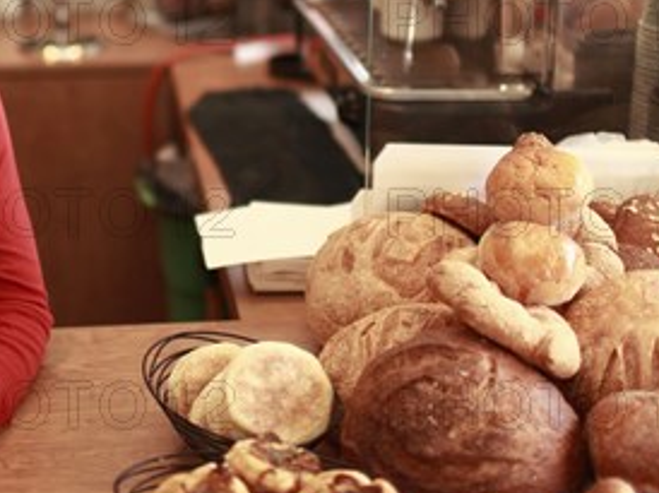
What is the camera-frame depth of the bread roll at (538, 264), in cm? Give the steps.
Edge pixels: (477, 264), (587, 264)
Physical span across the line of sight ≈ 8.3 cm
Span in the image = 587 − 477 = 110 px
Focal length ≈ 1340 px
Distance from the camera = focal length × physical span ÷ span in the image = 1340 × 8.3 ÷ 110 = 101.1 cm
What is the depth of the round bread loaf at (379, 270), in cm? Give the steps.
Edge pixels: (306, 309), (473, 241)
Physical span across the line of sight ≈ 16.6 cm
Span in the image = √((473 − 306)² + (309 − 241)²) = 180 px
Distance from the camera = focal length × physical span ÷ span in the image = 1340 × 16.6 ÷ 180 = 123.6 cm
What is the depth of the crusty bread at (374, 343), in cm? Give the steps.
Edge pixels: (332, 385), (446, 306)
Physical span across the line of sight ≈ 11.3 cm
Span in the image = √((446 − 332)² + (385 − 306)²) = 139 px
Distance from the camera = focal length × physical span ÷ span in the image = 1340 × 11.3 ÷ 139 = 108.9 cm
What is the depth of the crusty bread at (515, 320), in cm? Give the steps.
Edge pixels: (431, 274), (581, 361)
Physical span across the line of sight ≈ 12.5 cm
Span in the image = √((581 − 431)² + (361 − 274)²) = 173 px
Distance from the camera = focal length × physical span ÷ span in the image = 1340 × 12.5 ÷ 173 = 96.8 cm
